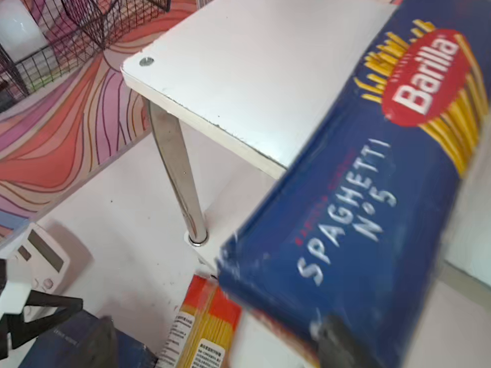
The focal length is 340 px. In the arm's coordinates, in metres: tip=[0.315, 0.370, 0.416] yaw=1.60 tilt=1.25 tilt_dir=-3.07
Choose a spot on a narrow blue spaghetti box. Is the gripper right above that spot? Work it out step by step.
Narrow blue spaghetti box: at (390, 166)
Where the gripper would land: (217, 358)
Offset right in the picture ≈ 0.077 m
Offset up in the picture ≈ 0.064 m
Picture right, in the arm's axes = (cos(yaw), sin(yaw)) = (cos(1.60), sin(1.60)) = (-0.029, 1.000)
Picture up, in the arm's axes = (-sin(yaw), cos(yaw)) = (-1.000, -0.029)
Move = offset right × picture right + offset up × picture up = 0.077 × (-0.029, 1.000) + 0.064 × (-1.000, -0.029) = (-0.066, 0.075) m
New position = tip + move = (0.315, 0.370) + (-0.066, 0.075) = (0.249, 0.445) m
Length of the move = √((-0.066)² + 0.075²) = 0.100 m
Lined up (within 0.02 m)? 0.100 ≥ 0.02, so no
